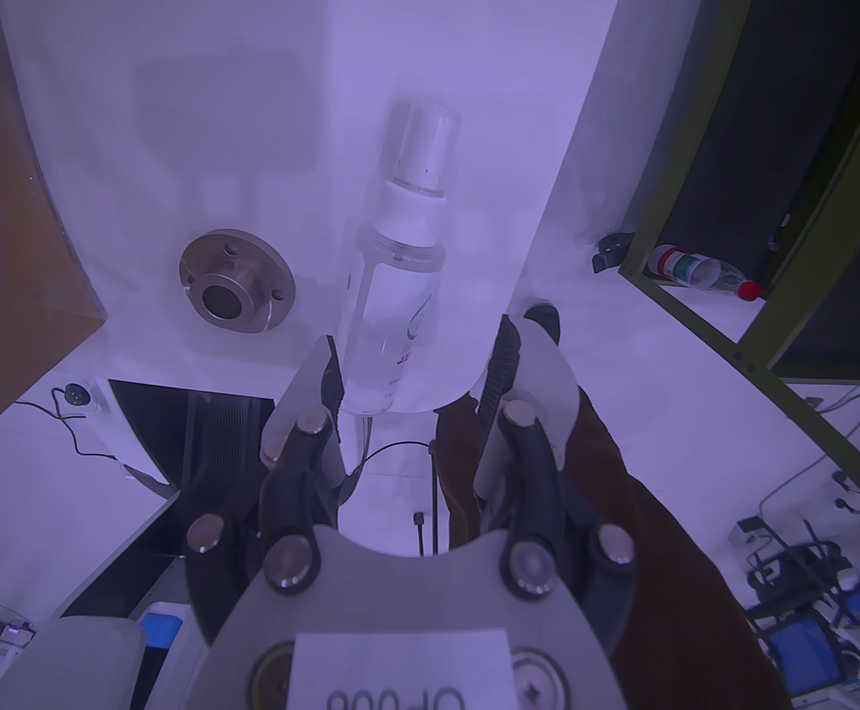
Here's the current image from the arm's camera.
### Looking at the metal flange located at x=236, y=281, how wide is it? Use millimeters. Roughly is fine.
About 48 mm.

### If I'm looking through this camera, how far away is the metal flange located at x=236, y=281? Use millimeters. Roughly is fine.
I'd say 147 mm.

